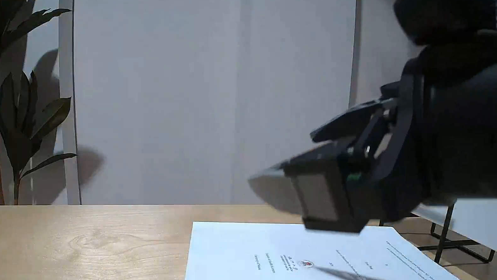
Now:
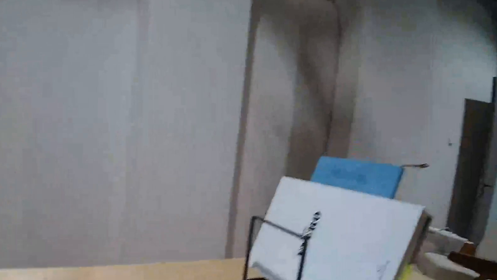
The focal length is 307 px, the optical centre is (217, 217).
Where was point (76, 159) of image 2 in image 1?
[187, 126]
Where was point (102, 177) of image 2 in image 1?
[212, 143]
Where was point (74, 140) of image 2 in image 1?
[186, 108]
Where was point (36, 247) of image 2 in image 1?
hidden
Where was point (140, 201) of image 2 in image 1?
[248, 164]
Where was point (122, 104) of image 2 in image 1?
[229, 69]
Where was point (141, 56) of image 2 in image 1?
[247, 19]
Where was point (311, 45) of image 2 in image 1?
out of view
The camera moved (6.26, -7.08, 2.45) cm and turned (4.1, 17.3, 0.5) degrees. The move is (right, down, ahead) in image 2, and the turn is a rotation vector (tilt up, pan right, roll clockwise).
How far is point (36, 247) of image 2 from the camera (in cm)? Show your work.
In image 1: hidden, so can't triangulate
Depth by eye ≈ 139.6 cm
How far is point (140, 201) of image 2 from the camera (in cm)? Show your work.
In image 1: (248, 164)
Lens distortion: small
Corrected for the turn = (248, 164) rotated by (-4.1, -17.3, -0.5) degrees = (154, 186)
Shift in y = 186 - 201 = -15 px
Pixels from centre = 186 - 217 = -31 px
Depth = (focal length × move down - pixels from centre × move ahead) / shift = (307 × (-7.08) - (-31) × 2.45) / (-15) = (-2173.56 - (-75.95)) / (-15) = -2097.61 / (-15) = 139.8 cm
